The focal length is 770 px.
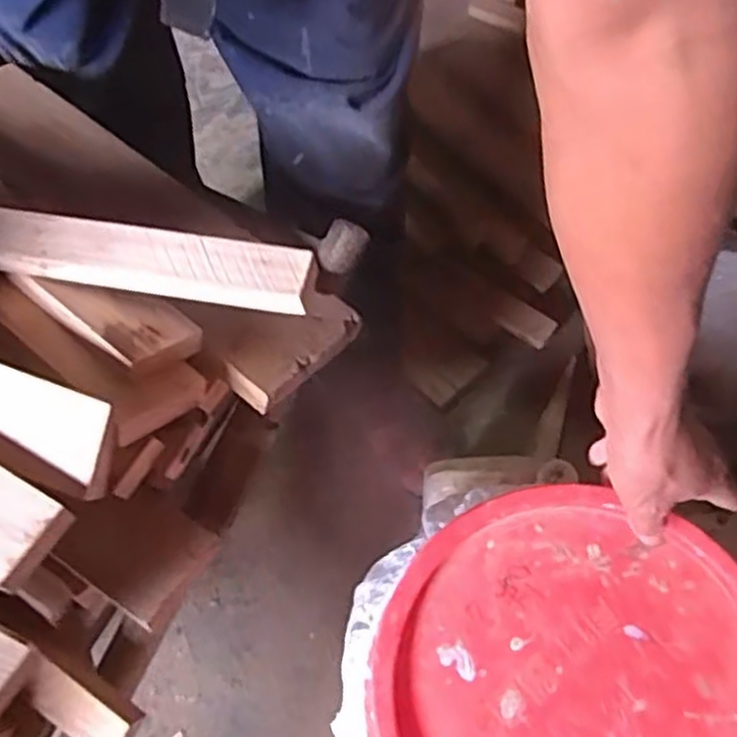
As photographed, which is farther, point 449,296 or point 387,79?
point 449,296

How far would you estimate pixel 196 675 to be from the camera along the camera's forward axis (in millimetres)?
930

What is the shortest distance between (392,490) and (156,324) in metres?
0.569

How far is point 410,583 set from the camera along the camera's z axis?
56.7 cm

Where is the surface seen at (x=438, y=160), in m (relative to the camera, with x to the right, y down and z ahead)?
(0.109, -0.312, 1.185)

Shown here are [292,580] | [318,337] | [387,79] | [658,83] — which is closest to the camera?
[658,83]

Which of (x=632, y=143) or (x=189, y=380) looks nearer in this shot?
(x=632, y=143)

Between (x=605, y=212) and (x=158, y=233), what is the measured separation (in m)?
0.262

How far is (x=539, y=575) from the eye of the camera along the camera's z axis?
580 mm

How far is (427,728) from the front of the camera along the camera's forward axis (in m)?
0.532

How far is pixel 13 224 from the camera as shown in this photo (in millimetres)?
483

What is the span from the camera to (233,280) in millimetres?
450

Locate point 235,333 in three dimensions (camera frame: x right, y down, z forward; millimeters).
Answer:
(-85, -21, 501)

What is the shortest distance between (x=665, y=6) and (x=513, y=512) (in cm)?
39.0

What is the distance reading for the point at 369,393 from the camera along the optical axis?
1.038 m

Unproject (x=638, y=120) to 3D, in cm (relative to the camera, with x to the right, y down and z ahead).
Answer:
(10.8, -9.8, 30.9)

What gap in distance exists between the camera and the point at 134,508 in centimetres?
47.7

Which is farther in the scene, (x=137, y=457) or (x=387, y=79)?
(x=387, y=79)

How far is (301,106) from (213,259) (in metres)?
0.189

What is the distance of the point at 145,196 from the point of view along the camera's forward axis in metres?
0.606

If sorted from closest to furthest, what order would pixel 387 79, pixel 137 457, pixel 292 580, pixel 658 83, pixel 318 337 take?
1. pixel 658 83
2. pixel 137 457
3. pixel 318 337
4. pixel 387 79
5. pixel 292 580

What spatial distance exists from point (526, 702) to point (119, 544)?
30.5cm

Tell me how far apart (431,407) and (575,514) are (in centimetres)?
45.8
